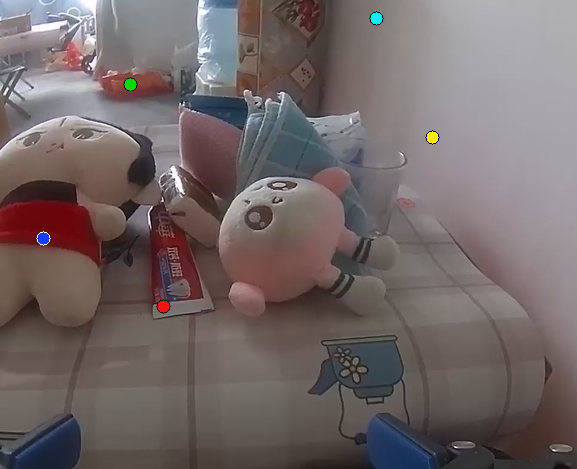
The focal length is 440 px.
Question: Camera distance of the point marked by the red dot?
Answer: 29.1 cm.

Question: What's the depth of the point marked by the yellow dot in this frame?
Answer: 66.9 cm.

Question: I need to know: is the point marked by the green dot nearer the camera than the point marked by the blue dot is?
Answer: No.

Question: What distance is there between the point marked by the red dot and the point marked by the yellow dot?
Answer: 52.9 cm.

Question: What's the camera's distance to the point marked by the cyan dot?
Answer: 77.9 cm.

